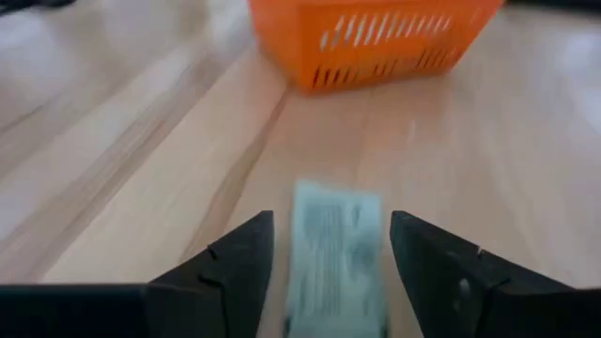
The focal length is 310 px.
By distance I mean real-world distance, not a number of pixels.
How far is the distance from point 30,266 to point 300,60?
0.478ft

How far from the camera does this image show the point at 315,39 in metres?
0.159

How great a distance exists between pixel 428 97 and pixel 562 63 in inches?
5.87

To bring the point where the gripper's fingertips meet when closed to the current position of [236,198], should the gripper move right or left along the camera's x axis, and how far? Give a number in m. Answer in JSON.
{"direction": "left", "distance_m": 0.037}

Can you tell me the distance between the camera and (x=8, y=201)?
4.46 inches

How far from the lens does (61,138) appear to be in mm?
139

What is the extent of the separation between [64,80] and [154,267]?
140 mm

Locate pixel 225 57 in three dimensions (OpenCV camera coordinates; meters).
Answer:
(-0.052, -0.076, 0.205)

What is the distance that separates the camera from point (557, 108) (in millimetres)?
194

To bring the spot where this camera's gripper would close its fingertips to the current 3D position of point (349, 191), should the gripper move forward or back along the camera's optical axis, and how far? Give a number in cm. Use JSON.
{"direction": "forward", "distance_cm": 2.2}

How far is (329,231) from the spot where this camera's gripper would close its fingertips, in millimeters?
8

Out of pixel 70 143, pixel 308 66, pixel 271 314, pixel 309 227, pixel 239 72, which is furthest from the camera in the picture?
pixel 239 72

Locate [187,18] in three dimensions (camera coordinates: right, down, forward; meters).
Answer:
(-0.094, -0.125, 0.248)

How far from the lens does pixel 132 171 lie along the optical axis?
0.128 meters

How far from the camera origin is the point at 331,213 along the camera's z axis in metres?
0.122

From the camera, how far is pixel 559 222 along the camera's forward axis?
5.02 inches

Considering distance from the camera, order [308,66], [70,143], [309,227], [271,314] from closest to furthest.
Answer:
[271,314] → [309,227] → [70,143] → [308,66]

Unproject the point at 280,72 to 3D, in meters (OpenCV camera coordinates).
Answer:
(-0.014, -0.063, 0.197)

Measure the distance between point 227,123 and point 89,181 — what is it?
0.065m

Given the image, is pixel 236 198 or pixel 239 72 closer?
pixel 236 198

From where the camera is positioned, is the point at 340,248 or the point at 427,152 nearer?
the point at 340,248

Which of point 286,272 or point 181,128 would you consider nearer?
point 286,272

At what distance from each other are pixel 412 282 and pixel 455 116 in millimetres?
124

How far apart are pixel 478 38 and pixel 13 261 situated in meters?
0.336

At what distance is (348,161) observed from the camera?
0.144m

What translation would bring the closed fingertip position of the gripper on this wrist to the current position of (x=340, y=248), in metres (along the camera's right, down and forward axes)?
(0.003, 0.010, 0.002)

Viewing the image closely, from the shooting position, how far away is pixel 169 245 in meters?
0.106
